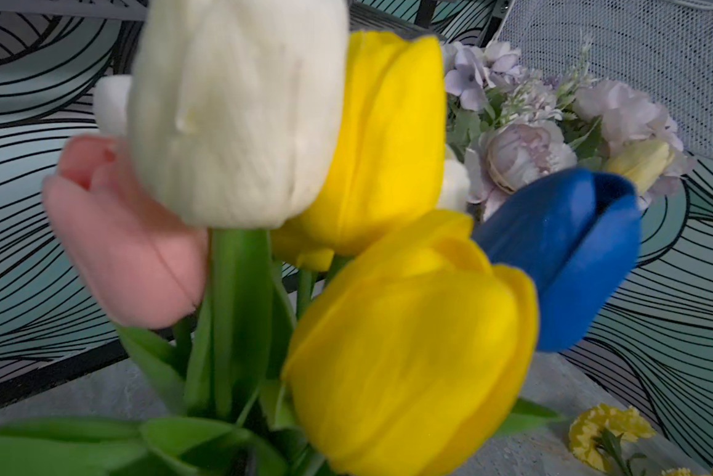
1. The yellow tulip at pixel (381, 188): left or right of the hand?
right
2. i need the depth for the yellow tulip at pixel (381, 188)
6.9 centimeters
